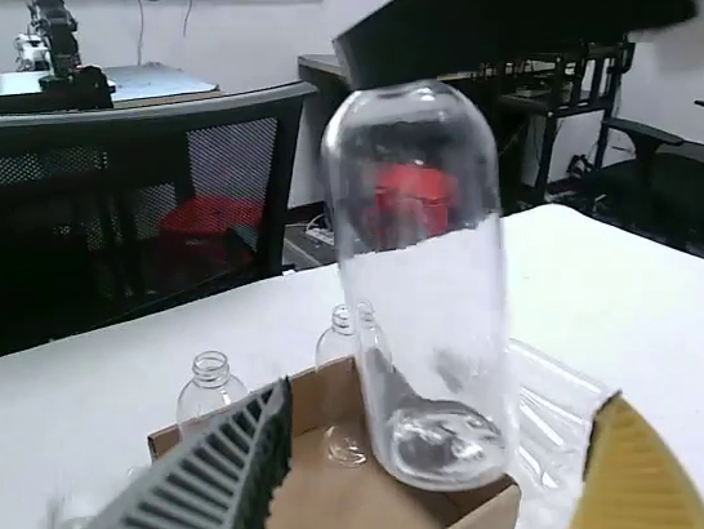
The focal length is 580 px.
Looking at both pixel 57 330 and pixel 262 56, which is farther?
pixel 262 56

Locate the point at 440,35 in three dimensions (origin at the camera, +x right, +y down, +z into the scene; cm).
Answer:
(1.5, -4.0, 10.2)

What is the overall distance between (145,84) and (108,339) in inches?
56.98

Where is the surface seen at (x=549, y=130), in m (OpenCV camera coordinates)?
(0.695, -0.469, 2.078)

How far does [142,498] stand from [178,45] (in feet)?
7.50

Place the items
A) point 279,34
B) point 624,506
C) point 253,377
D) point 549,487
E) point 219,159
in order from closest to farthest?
point 624,506 < point 549,487 < point 253,377 < point 219,159 < point 279,34

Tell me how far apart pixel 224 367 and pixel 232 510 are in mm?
232

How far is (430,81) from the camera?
4.34 inches

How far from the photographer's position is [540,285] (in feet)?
2.01

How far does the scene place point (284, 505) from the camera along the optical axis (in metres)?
0.36

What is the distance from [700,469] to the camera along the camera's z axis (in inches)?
15.46

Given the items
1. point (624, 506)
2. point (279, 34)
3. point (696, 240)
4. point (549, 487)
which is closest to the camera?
point (624, 506)

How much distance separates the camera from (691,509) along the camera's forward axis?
0.293 ft

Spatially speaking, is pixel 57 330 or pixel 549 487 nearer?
pixel 549 487

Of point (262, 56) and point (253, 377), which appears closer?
point (253, 377)

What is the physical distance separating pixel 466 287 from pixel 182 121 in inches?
21.12

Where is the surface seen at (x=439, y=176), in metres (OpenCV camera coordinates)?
(0.016, -0.017, 0.111)

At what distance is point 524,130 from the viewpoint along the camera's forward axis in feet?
7.29

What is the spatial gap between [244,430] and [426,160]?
0.06 meters

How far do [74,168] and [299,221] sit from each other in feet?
6.57

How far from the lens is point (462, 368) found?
125mm

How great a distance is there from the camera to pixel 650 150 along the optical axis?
170.9 cm

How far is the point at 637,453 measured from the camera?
0.10 m
